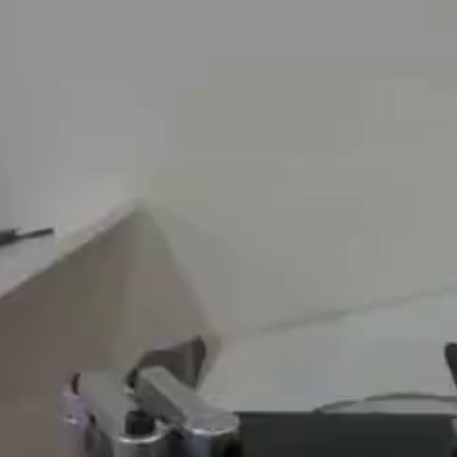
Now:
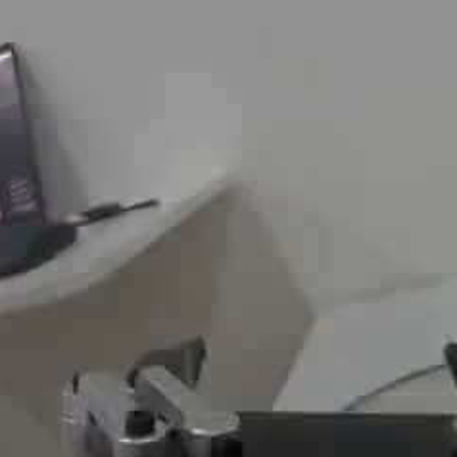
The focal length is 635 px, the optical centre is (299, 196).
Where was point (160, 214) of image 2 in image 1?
[54, 243]
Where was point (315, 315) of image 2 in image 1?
[221, 347]
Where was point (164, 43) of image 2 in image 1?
[68, 64]
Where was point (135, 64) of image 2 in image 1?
[38, 84]
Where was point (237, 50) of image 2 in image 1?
[144, 75]
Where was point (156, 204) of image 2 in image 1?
[51, 232]
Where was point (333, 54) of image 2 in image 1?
[242, 83]
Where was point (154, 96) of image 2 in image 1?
[57, 119]
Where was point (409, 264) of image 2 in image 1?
[317, 296]
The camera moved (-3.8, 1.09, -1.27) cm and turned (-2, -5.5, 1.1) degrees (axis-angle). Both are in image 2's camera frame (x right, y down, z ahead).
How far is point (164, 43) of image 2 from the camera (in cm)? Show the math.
In image 1: (68, 64)
Lens distortion: small
Without the rotation = (68, 64) rotated by (2, 5.5, -1.1) degrees = (131, 49)
Parallax in x = 131 - 164 = -33 px
Pixels from centre = 131 - 299 = -168 px
Depth = (focal length * move right - pixels from centre * move ahead) / parallax = (635 * (-3.8) - (-168) * (-1.27)) / (-33) = (-2413 - 213.36) / (-33) = -2626.36 / (-33) = 79.6 cm
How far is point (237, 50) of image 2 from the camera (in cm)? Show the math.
In image 1: (144, 75)
Lens distortion: small
Without the rotation = (144, 75) rotated by (2, 5.5, -1.1) degrees = (204, 57)
Parallax in x = 204 - 237 = -33 px
Pixels from centre = 204 - 299 = -95 px
Depth = (focal length * move right - pixels from centre * move ahead) / parallax = (635 * (-3.8) - (-95) * (-1.27)) / (-33) = (-2413 - 120.65) / (-33) = -2533.65 / (-33) = 76.8 cm
